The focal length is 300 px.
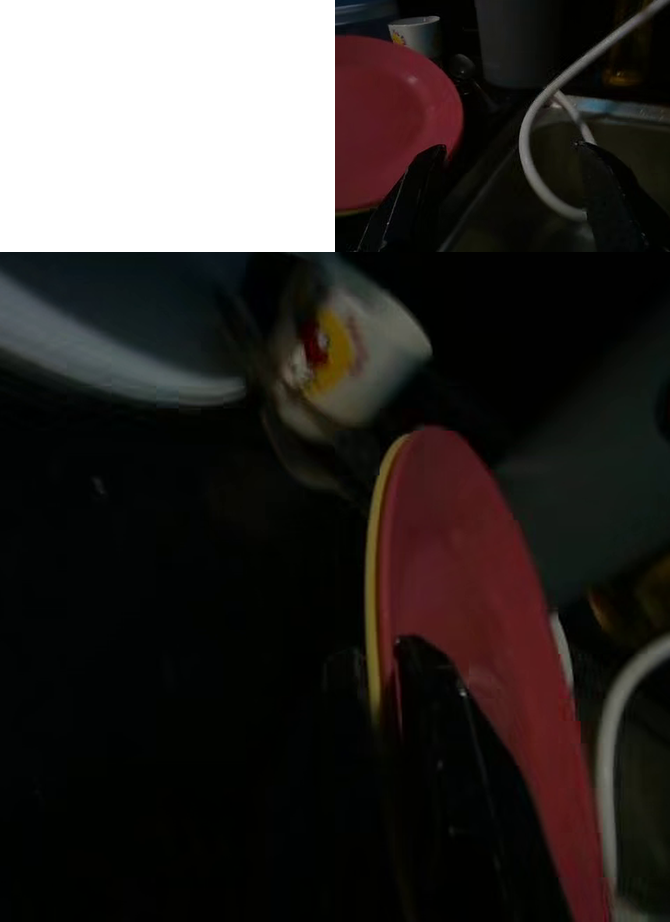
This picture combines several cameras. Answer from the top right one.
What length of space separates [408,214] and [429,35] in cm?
42.7

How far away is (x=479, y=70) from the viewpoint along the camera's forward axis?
0.46 meters

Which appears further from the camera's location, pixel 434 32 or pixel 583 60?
pixel 434 32

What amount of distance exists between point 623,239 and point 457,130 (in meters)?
0.21

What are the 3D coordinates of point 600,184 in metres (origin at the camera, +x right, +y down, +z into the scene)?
(0.029, 0.018, 0.093)

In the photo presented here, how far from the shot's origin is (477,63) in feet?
1.59

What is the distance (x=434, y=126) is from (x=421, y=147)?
0.089 feet

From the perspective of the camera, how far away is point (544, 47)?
371 mm

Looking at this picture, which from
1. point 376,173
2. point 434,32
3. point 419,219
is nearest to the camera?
point 419,219

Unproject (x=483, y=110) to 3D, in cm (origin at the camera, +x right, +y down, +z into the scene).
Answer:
(-2.2, -1.9, 35.0)

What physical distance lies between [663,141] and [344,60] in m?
0.38

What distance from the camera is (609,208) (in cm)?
8.6

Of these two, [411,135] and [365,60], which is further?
[365,60]

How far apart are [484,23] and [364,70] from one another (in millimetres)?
157

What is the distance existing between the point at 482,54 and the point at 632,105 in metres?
0.21

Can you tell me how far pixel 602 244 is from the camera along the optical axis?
89 millimetres

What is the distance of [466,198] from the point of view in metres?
0.25

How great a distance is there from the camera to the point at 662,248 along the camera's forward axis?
0.07 metres

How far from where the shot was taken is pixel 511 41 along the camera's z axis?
0.36 meters

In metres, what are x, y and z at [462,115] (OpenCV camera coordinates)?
(-0.038, -0.010, 0.280)

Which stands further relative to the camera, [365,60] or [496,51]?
[496,51]

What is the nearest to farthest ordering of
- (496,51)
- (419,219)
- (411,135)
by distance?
(419,219), (411,135), (496,51)

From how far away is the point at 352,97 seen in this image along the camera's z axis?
0.29 metres
